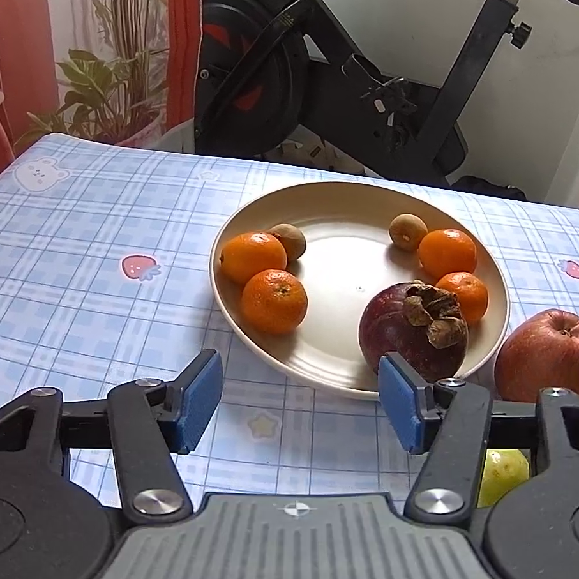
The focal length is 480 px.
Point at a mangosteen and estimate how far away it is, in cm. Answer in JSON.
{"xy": [413, 338], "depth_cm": 22.6}
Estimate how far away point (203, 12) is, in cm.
106.4
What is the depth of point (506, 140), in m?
1.187
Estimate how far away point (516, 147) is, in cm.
118.5
